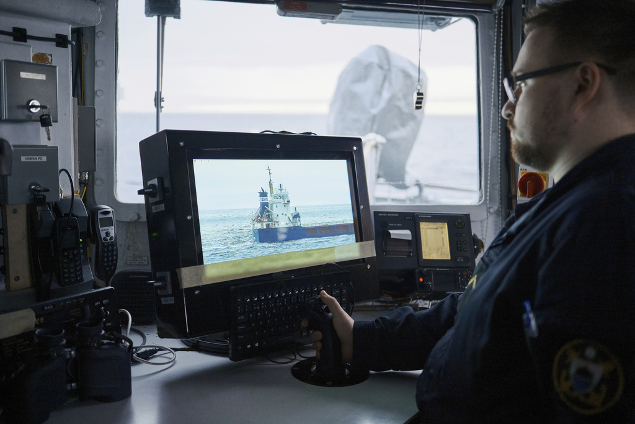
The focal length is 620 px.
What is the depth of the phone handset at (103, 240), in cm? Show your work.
Edges: (101, 205), (107, 285)
Physical size ~ 19.1 cm
Size in the image = sqrt((107 - 101)**2 + (285 - 205)**2) = 80 px
Depth = focal length * physical size / size in the image = 620 * 19.1 / 80 = 148.0 cm
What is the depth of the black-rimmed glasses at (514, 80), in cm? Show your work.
Edges: (508, 99), (612, 67)
Physical size ~ 15.7 cm
Size in the image = sqrt((612 - 508)**2 + (99 - 67)**2) = 109 px
Depth = focal length * physical size / size in the image = 620 * 15.7 / 109 = 89.3 cm
